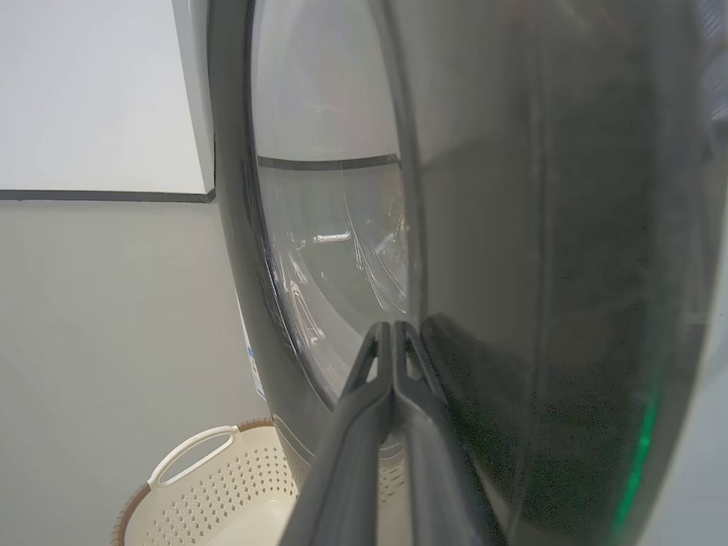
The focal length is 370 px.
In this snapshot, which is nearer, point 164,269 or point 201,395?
point 201,395

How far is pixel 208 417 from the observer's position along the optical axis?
663mm

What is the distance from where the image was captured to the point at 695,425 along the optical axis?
18.3 cm

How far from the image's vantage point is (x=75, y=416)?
65.2 cm

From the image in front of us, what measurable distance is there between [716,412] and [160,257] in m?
1.248

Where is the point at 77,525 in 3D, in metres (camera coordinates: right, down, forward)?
(-0.390, 0.344, 0.502)

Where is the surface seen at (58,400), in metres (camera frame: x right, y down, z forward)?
(-0.556, 0.233, 0.683)

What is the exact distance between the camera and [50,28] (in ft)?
3.723

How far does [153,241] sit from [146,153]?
1.300ft

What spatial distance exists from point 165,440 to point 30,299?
2.040ft

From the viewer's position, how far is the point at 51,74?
3.984ft

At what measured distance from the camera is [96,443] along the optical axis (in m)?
0.612

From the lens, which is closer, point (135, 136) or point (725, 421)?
point (725, 421)

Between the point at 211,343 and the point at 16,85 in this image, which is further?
the point at 16,85

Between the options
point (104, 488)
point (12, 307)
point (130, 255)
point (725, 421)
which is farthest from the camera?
point (130, 255)

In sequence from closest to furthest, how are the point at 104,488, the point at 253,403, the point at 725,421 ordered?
the point at 725,421
the point at 104,488
the point at 253,403

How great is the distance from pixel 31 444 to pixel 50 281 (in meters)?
0.536

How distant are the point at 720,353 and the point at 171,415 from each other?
2.430 ft

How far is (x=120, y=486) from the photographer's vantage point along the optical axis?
1.813 ft

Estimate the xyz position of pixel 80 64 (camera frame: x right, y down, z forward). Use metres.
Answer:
(-0.922, -0.678, 1.199)

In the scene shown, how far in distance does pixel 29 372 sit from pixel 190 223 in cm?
70.0

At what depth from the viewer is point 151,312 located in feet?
2.979

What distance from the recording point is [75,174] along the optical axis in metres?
1.366
